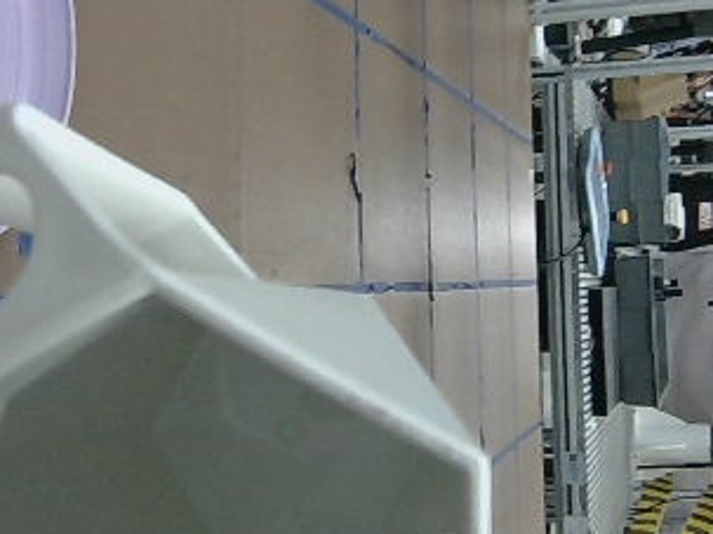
- Estimate the camera's range to the point at (372, 43). Give it in centimetres.
- 100.5 centimeters
- Is the point at (57, 3) in front of the point at (118, 111), as seen from the camera?
- yes
- I'd like to know which is nearer the camera: the point at (170, 281) or the point at (354, 499).
- the point at (170, 281)
- Calculate the distance from the point at (116, 104) to the point at (372, 43). Give it in centimetres.
- 47.1 centimeters
- closest to cam between the point at (116, 104) and the point at (471, 267)?
- the point at (116, 104)
